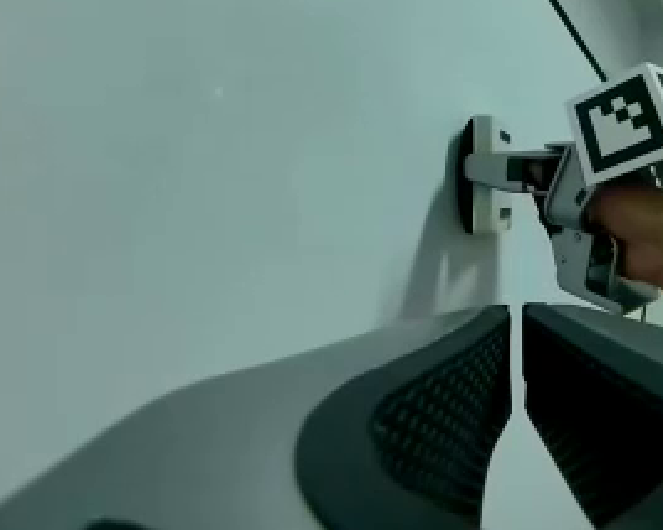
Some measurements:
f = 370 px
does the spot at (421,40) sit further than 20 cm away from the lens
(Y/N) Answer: Y
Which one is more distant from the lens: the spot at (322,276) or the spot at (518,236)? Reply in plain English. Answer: It would be the spot at (518,236).
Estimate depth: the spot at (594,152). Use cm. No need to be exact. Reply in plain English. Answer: Roughly 18 cm from the viewpoint.
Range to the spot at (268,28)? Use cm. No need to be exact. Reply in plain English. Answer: Its depth is about 23 cm.
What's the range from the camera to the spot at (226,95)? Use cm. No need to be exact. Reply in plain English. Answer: It's 23 cm away.
